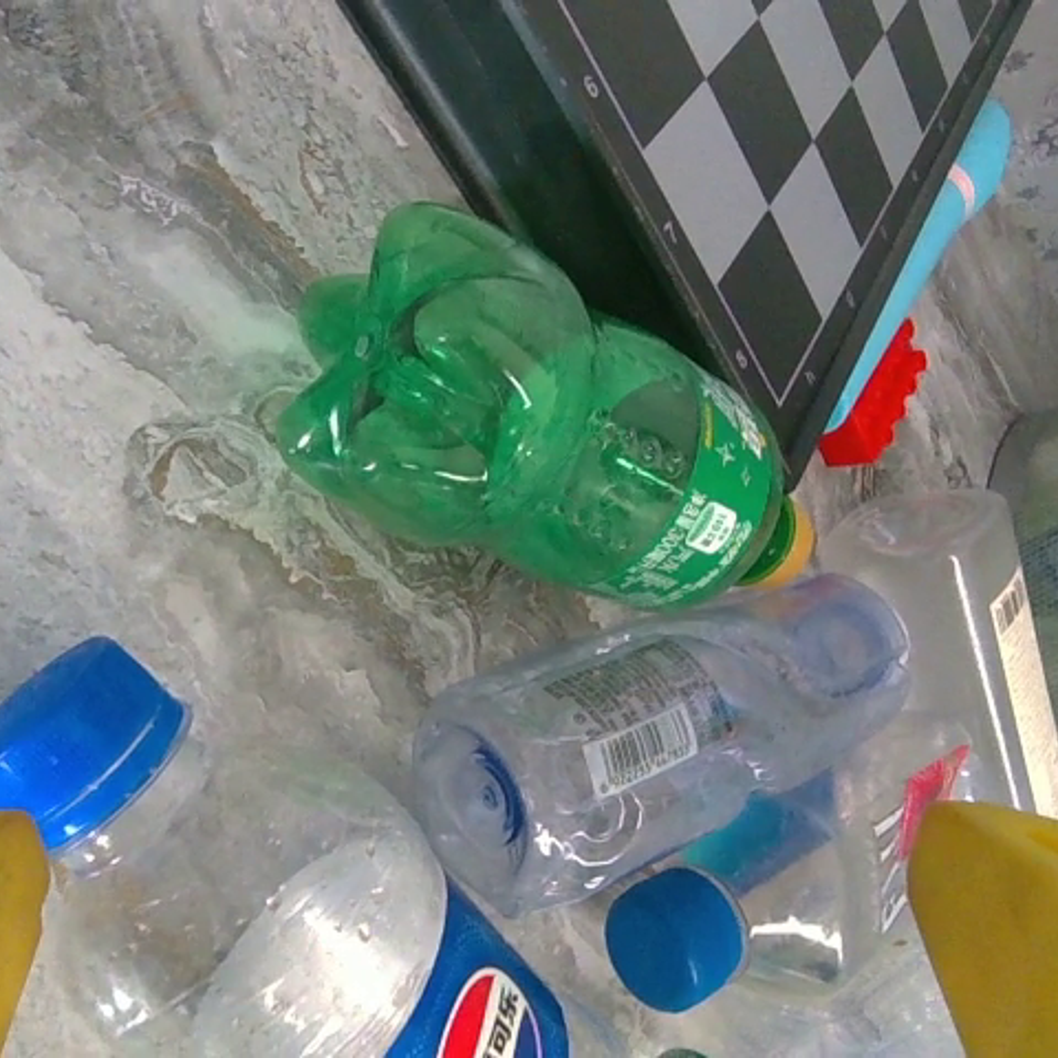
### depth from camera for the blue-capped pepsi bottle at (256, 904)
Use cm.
I'd estimate 12.9 centimeters.

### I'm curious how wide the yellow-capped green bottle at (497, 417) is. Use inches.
2.1 inches, roughly.

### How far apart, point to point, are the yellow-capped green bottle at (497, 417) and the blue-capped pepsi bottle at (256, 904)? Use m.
approx 0.087 meters

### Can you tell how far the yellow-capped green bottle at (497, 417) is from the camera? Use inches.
It's roughly 5.9 inches from the lens.

